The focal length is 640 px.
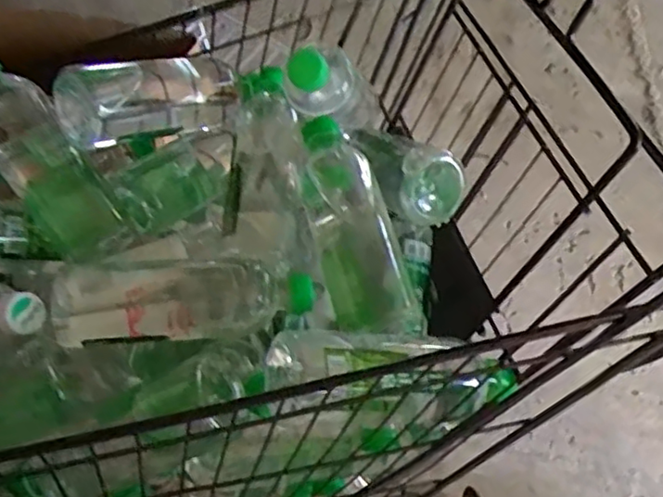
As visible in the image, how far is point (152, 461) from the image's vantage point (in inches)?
18.56

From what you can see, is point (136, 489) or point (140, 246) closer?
point (136, 489)

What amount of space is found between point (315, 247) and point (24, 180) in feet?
0.835

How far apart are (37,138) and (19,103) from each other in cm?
3.5

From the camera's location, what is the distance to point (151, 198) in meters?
0.581

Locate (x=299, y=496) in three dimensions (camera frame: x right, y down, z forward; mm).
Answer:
(-28, 223, 579)

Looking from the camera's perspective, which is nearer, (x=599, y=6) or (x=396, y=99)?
(x=396, y=99)

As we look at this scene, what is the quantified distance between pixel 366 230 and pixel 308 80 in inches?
5.15

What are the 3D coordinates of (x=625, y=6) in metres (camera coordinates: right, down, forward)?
(0.951, -0.782, 2.079)

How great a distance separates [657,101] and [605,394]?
3.100 ft

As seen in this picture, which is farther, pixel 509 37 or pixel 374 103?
pixel 509 37

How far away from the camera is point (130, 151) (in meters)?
0.592

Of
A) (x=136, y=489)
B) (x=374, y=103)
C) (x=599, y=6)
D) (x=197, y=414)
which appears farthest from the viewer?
(x=599, y=6)

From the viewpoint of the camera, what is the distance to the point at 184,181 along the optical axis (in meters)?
0.597

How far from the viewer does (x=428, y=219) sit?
550 mm

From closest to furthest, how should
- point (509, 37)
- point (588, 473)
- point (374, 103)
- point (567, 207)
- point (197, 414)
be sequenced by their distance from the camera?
point (197, 414), point (374, 103), point (588, 473), point (567, 207), point (509, 37)

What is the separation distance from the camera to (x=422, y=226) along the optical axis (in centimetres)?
56.3

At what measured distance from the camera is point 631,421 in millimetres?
1202

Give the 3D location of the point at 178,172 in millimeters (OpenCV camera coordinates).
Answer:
(-140, -69, 589)

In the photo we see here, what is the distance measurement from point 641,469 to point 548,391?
0.200m

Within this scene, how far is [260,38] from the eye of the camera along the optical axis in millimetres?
618

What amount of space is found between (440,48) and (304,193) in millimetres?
182

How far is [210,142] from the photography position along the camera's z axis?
23.69 inches
